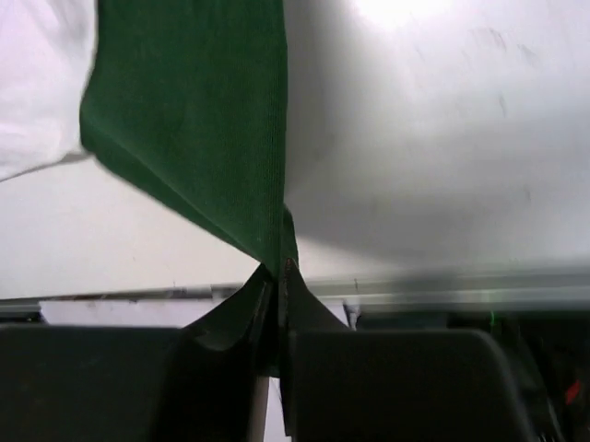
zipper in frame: Nope
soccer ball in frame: Nope
